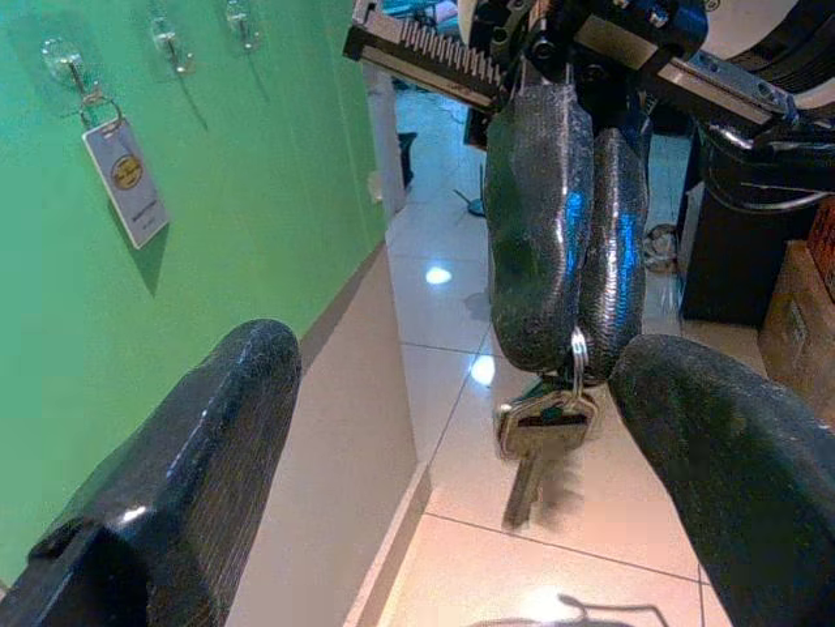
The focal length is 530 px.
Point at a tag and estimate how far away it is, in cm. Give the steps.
Position in the image: (111, 143)
Opposite edges: (103, 125), (154, 236)
Size in pixels = √((154 − 103)² + (236 − 125)²) = 122 px
Physical size ≈ 7.5 cm
Distance from the camera = focal length × physical size ÷ size in pixels = 530 × 7.5 ÷ 122 = 32.6 cm
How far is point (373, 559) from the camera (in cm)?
87.4
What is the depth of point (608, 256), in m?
0.10
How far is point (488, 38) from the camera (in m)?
0.14
